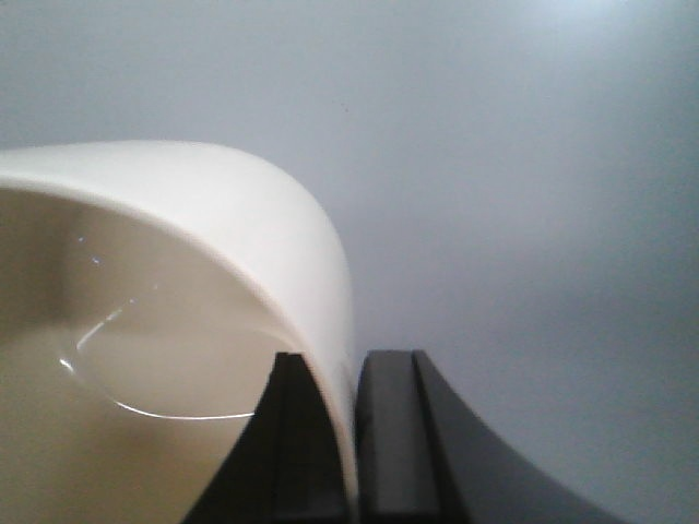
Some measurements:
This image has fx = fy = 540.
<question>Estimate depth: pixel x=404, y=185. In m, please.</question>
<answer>Pixel x=404, y=185 sits about 0.960m away.</answer>
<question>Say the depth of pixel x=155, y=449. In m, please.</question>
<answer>Close to 0.175m.</answer>
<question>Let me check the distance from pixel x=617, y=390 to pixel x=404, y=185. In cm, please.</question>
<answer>Approximately 59.3cm.</answer>
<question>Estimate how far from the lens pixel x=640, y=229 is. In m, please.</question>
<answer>Depth: 1.161m.</answer>
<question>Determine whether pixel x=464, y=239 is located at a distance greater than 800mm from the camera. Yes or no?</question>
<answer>yes</answer>
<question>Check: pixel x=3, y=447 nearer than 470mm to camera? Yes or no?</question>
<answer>yes</answer>
